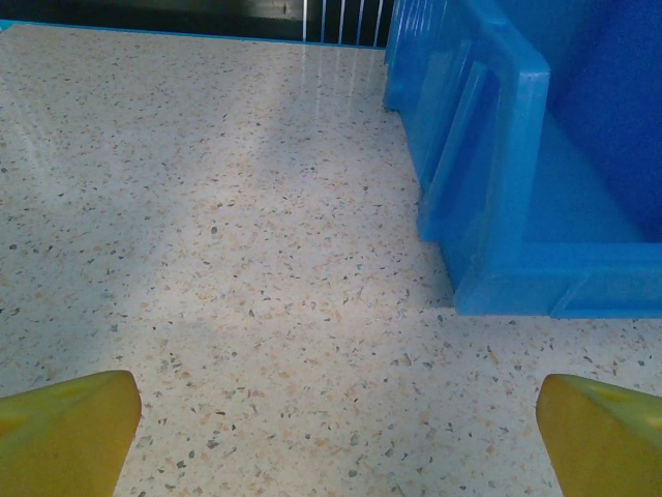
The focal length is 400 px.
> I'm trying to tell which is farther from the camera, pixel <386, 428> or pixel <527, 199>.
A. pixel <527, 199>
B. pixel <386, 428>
B
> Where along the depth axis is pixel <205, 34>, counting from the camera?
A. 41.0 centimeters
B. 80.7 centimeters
A
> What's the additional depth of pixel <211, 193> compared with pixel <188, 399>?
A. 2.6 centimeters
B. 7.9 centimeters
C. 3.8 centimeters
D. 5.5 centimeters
B
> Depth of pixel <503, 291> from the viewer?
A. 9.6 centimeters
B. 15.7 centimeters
B
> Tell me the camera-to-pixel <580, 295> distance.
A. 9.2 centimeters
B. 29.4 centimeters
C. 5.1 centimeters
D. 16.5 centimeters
D
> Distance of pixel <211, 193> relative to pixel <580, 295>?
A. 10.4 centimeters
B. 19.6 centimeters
B
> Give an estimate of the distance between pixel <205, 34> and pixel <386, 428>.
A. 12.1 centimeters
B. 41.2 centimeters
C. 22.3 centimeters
B
